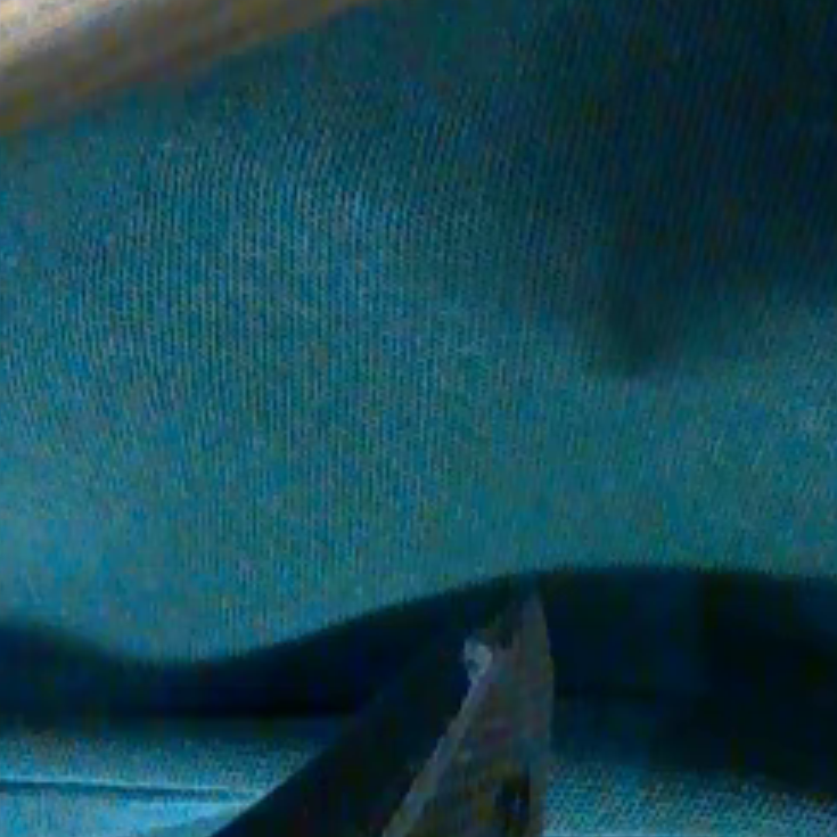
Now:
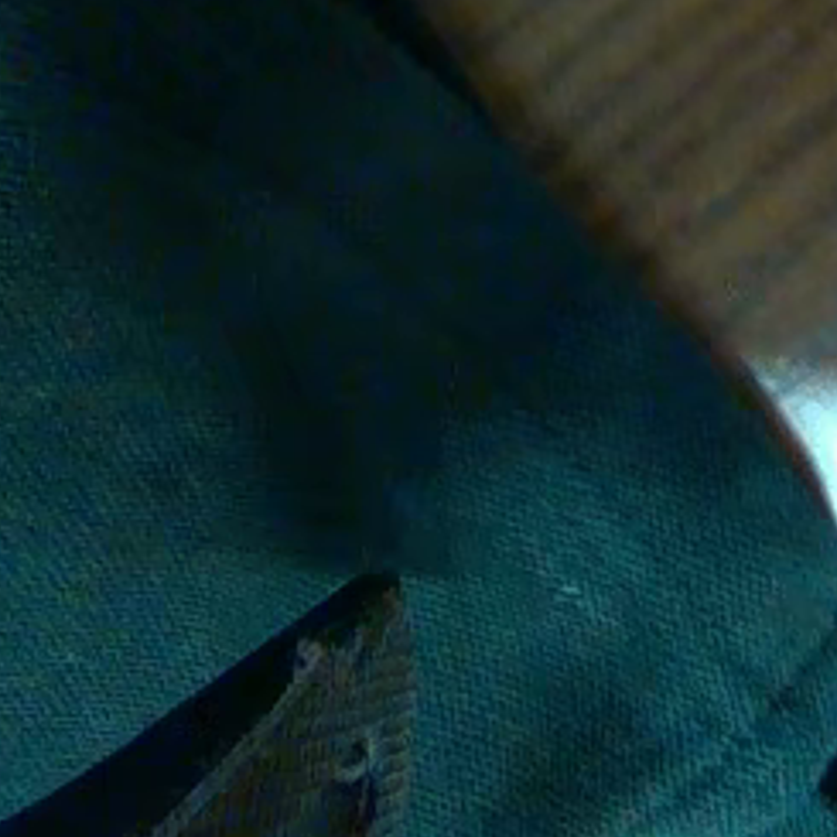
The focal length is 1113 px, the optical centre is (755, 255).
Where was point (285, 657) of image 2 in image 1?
on the gripper
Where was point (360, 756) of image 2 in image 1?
on the gripper
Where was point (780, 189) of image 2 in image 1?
out of view
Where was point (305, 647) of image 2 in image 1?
on the gripper
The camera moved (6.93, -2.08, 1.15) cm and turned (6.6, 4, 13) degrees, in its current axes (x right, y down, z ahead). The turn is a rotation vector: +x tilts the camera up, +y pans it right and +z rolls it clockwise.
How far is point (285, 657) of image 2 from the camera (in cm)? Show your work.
Same point in image 1: it moves with the camera, so can't triangulate
Estimated depth ≈ 7.8 cm
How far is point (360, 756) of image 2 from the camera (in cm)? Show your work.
Same point in image 1: it moves with the camera, so can't triangulate
Estimated depth ≈ 8.5 cm
